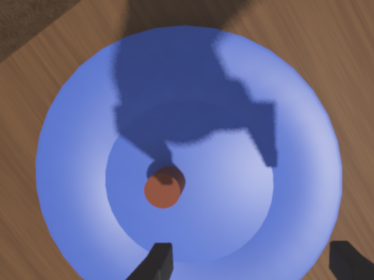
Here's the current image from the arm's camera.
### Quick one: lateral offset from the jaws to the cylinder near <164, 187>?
6.2 centimeters left.

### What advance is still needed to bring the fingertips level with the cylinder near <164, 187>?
8.9 centimeters.

